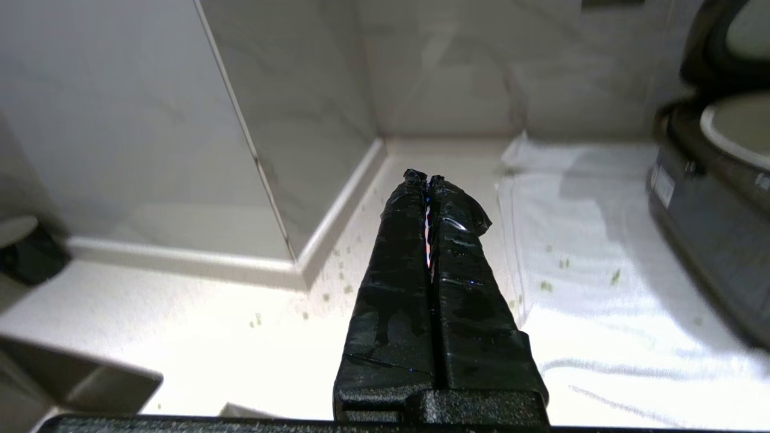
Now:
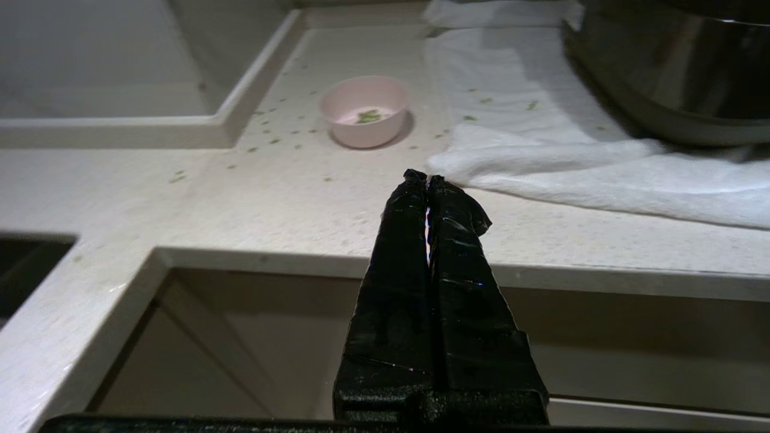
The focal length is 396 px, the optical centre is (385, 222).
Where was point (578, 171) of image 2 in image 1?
[671, 382]
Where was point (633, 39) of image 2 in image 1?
[736, 237]
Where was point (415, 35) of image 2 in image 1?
[491, 171]
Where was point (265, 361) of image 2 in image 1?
out of view
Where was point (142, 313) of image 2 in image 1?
out of view
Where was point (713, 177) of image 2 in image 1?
out of view
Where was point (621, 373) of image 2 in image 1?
out of view
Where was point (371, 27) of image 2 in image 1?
[448, 159]
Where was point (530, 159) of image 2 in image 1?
[614, 360]
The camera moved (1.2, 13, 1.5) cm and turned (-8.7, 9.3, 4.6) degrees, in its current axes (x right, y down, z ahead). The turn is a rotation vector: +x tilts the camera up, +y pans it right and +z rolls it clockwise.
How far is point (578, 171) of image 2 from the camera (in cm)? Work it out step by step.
Same point in image 1: (671, 382)
Lens distortion: small
With the camera's turn undone = (671, 382) rotated by (8.7, -9.3, -4.6) degrees = (581, 287)
Disparity in y = 287 − 171 = 116 px
Pixels from centre = 287 − 222 = 65 px
Depth = (focal length × move down − pixels from centre × move ahead) / disparity = (396 × 13 − 65 × 1.5) / 116 = (5148 − 97.5) / 116 = 5050.5 / 116 = 43.5 cm
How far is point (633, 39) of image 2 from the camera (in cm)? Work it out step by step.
Same point in image 1: (736, 237)
Lens distortion: small
With the camera's turn undone = (736, 237) rotated by (8.7, -9.3, -4.6) degrees = (636, 155)
Disparity in y = 155 − 39 = 116 px
Pixels from centre = 155 − 222 = -67 px
Depth = (focal length × move down − pixels from centre × move ahead) / disparity = (396 × 13 − (-67) × 1.5) / 116 = (5148 − (-100.5)) / 116 = 5248.5 / 116 = 45.2 cm
